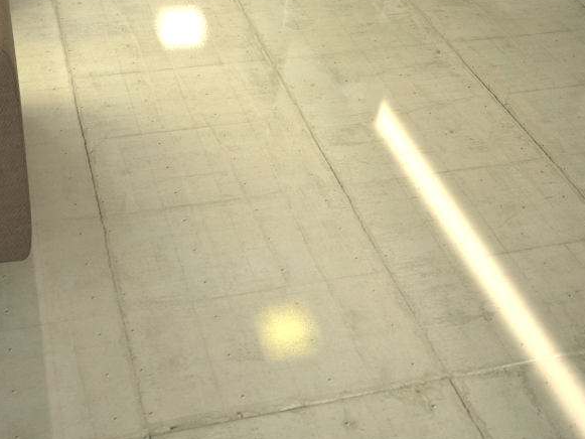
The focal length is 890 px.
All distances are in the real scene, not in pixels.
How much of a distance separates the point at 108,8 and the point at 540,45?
137cm

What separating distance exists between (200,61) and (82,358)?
3.63 ft

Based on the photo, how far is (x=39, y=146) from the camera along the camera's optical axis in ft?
7.21

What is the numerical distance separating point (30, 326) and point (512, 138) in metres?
1.35

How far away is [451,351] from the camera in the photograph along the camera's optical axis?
1852mm

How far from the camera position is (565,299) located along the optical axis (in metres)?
1.99

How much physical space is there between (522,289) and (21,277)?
3.51ft

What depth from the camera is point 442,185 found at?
2241 mm

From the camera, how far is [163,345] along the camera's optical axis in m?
1.78

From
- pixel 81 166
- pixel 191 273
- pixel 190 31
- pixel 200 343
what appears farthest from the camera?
pixel 190 31

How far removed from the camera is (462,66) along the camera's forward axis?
2674 mm

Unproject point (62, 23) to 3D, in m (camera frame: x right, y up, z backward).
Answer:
(-0.71, 0.60, -2.65)

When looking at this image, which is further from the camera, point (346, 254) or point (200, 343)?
point (346, 254)

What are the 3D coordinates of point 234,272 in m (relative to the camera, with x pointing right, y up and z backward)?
(-0.13, -0.11, -1.95)

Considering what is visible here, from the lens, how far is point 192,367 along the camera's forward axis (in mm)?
1751

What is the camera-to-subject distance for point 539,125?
97.6 inches

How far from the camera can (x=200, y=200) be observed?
6.91 feet

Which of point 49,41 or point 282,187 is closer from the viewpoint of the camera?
point 282,187

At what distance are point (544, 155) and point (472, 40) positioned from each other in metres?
0.58

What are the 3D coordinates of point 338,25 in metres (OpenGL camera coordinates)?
(0.15, 0.61, -2.79)

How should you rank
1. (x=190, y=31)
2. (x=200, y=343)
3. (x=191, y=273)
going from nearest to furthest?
(x=200, y=343), (x=191, y=273), (x=190, y=31)

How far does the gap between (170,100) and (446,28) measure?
980 millimetres

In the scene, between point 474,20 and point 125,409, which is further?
point 474,20
